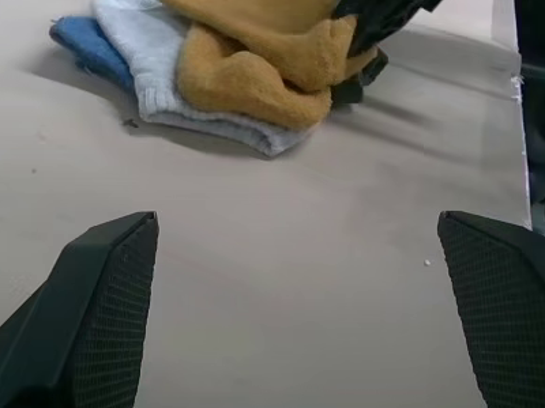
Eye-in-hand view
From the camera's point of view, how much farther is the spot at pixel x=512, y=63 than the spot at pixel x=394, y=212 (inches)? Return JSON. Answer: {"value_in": 6.1}
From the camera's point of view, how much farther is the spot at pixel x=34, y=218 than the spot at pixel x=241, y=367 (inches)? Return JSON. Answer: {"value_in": 1.3}
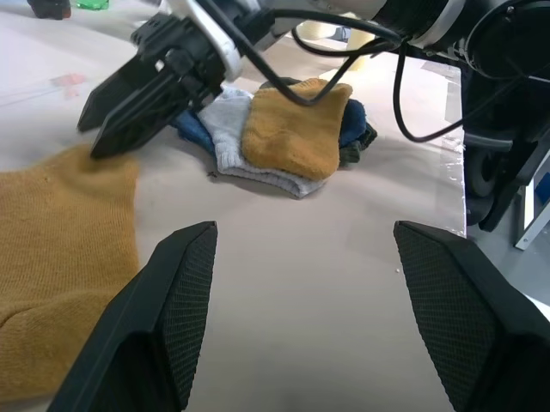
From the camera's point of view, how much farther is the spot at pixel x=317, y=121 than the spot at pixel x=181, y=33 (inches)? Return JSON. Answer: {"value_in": 1.9}
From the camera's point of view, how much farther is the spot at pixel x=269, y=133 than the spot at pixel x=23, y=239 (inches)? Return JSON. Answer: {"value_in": 2.9}
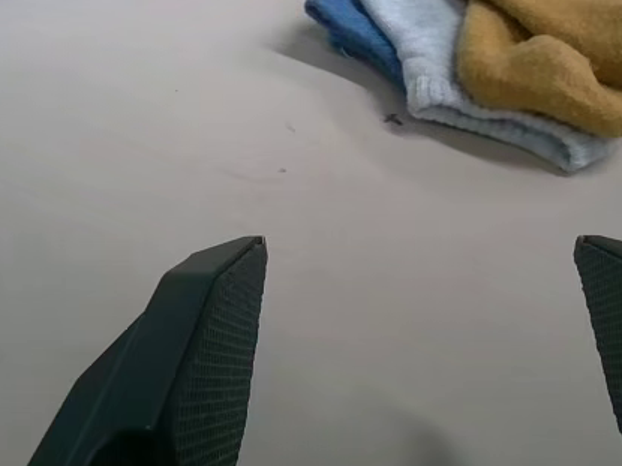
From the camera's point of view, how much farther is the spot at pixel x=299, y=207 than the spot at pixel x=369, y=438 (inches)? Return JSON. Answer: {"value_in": 2.2}
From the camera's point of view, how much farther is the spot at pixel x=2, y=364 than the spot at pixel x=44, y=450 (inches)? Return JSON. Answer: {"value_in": 2.9}
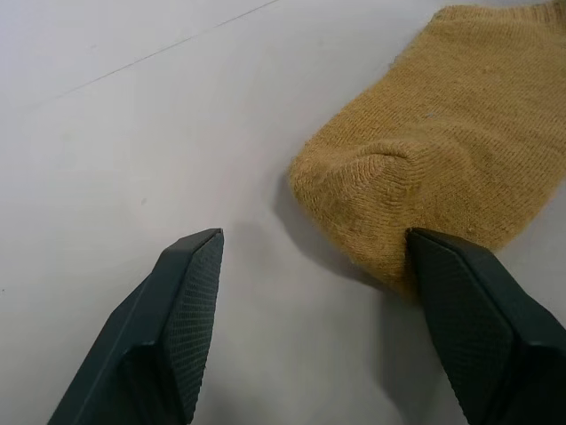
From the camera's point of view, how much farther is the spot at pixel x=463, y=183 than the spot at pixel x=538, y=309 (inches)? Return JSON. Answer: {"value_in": 1.6}
